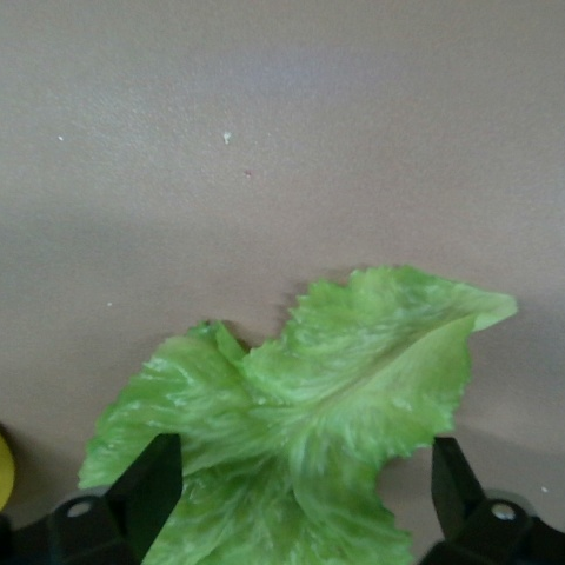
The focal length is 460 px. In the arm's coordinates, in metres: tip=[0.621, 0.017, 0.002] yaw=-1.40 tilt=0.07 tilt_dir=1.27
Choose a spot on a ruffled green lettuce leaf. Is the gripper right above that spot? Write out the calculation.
Ruffled green lettuce leaf: at (288, 424)
Where the gripper would land: (310, 450)
Error right in the picture ≈ -0.006 m
Error up in the picture ≈ 0.012 m
Picture right, in the arm's axes = (cos(yaw), sin(yaw)) = (cos(-1.40), sin(-1.40)) = (0.170, -0.985)
Picture up, in the arm's axes = (-sin(yaw), cos(yaw)) = (0.985, 0.170)
Move = error right × picture right + error up × picture up = -0.006 × (0.170, -0.985) + 0.012 × (0.985, 0.170) = (0.011, 0.008) m
New position = tip + move = (0.621, 0.017) + (0.011, 0.008) = (0.632, 0.025) m
Distance to move = √(0.011² + 0.008²) = 0.014 m
Lined up (within 0.02 m)? 0.014 < 0.02, so yes
